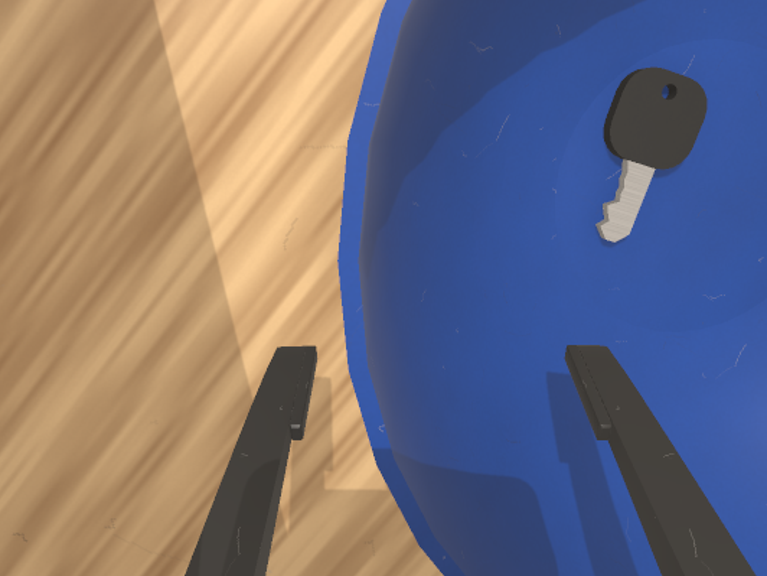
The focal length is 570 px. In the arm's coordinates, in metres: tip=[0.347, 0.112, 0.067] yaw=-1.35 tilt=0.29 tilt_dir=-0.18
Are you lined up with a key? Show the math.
Key: pixel (648, 137)
Going straight down, the gripper lands at: (438, 346)
Offset right in the image ~ 0.058 m
Offset up in the image ~ 0.047 m
Image right, in the arm's axes = (cos(yaw), sin(yaw)) = (cos(-1.35), sin(-1.35)) = (0.219, -0.976)
Image up, in the arm's axes = (-sin(yaw), cos(yaw)) = (0.976, 0.219)
Move = offset right * image right + offset up * image up = 0.058 * (0.219, -0.976) + 0.047 * (0.976, 0.219) = (0.059, -0.046) m
Goal = tip + move = (0.347, 0.112) + (0.059, -0.046) = (0.406, 0.066) m
Distance to move = sqrt(0.059**2 + (-0.046)**2) = 0.075 m
Lined up (within 0.02 m)? 0.075 >= 0.02, so no
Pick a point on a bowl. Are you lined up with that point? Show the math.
Bowl: pixel (734, 256)
Going straight down, the gripper lands at: (438, 346)
Offset right in the image ~ 0.089 m
Offset up in the image ~ 0.013 m
Image right, in the arm's axes = (cos(yaw), sin(yaw)) = (cos(-1.35), sin(-1.35)) = (0.219, -0.976)
Image up, in the arm's axes = (-sin(yaw), cos(yaw)) = (0.976, 0.219)
Move = offset right * image right + offset up * image up = 0.089 * (0.219, -0.976) + 0.013 * (0.976, 0.219) = (0.032, -0.084) m
Goal = tip + move = (0.347, 0.112) + (0.032, -0.084) = (0.379, 0.028) m
Distance to move = sqrt(0.032**2 + (-0.084)**2) = 0.090 m
Lined up (within 0.02 m)? 0.090 >= 0.02, so no
